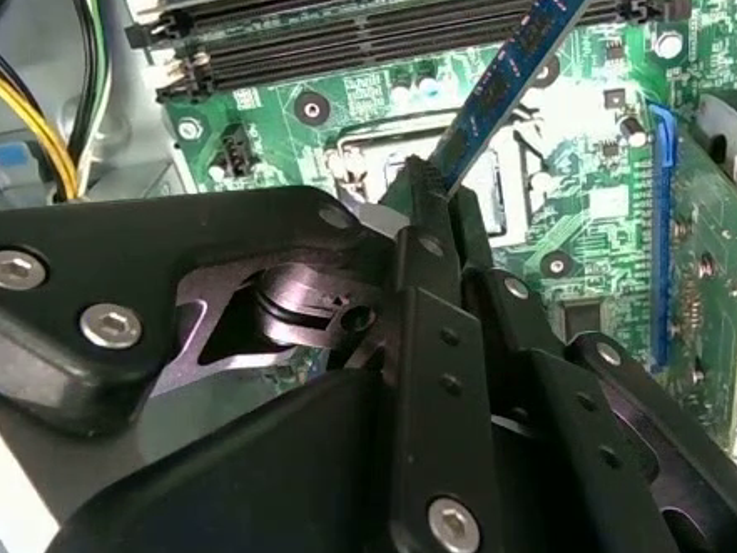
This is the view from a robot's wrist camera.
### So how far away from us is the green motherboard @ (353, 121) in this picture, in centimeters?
22.1 centimeters

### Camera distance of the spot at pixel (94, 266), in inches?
3.1 inches

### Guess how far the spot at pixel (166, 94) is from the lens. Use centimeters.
21.2 centimeters

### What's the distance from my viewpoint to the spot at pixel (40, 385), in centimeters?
7.0 centimeters

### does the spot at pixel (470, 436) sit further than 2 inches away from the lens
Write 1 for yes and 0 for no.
1

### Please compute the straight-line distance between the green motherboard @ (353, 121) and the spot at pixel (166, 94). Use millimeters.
61 millimeters

